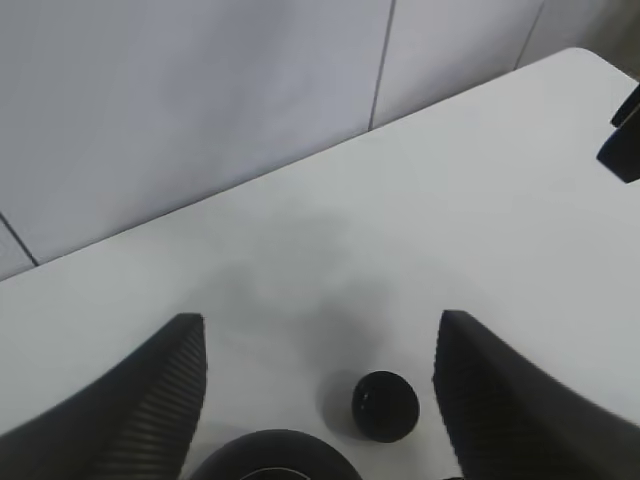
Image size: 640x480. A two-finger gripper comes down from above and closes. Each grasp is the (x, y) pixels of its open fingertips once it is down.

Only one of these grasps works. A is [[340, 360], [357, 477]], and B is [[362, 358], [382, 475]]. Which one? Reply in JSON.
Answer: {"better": "B", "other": "slips"}

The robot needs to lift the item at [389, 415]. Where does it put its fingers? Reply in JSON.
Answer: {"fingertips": [[341, 388], [426, 435]]}

